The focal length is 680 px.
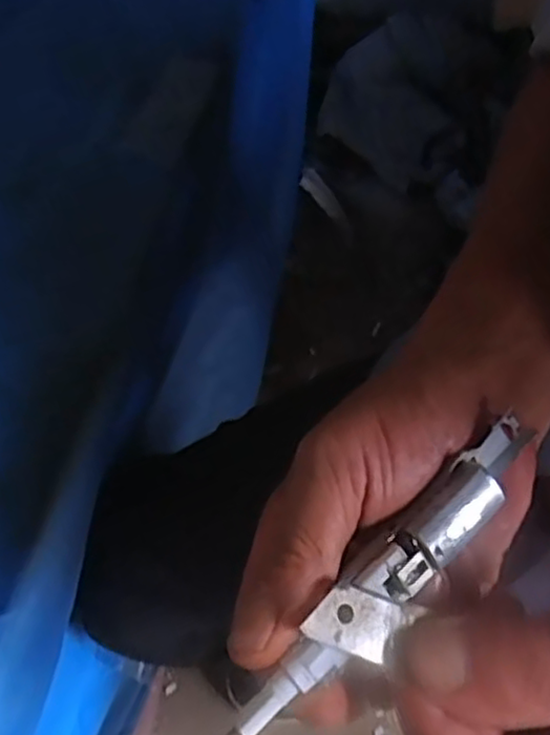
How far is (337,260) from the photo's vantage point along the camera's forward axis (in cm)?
108.1

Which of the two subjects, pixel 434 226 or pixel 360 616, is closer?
pixel 360 616

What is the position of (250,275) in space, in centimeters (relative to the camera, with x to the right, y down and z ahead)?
(-2.5, -9.6, 69.2)

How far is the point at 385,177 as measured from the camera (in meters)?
1.07

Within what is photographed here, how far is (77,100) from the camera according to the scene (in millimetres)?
469

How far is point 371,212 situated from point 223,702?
2.320 ft

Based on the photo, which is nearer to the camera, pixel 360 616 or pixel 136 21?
pixel 360 616

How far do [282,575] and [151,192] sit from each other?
29.6cm

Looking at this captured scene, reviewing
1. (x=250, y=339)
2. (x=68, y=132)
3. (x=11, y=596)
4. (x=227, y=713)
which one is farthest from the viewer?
(x=227, y=713)

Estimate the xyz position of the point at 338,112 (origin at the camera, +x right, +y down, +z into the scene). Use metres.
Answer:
(0.100, -0.401, 1.030)

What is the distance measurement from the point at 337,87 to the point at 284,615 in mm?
955

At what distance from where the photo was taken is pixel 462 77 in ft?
3.30

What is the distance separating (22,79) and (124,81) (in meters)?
0.08

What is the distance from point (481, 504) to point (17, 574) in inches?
7.95

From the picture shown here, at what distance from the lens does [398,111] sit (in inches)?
40.68

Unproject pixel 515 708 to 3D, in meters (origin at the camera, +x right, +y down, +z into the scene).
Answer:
(0.065, 0.090, 0.199)

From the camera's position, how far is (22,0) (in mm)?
536

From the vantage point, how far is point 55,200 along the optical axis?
419 millimetres

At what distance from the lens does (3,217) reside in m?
0.41

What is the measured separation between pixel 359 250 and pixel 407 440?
2.892 feet

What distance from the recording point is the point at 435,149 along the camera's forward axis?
1.05 meters

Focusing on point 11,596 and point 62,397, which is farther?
point 62,397

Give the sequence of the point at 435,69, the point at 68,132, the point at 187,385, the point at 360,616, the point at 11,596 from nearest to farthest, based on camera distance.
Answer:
the point at 360,616 < the point at 11,596 < the point at 68,132 < the point at 187,385 < the point at 435,69
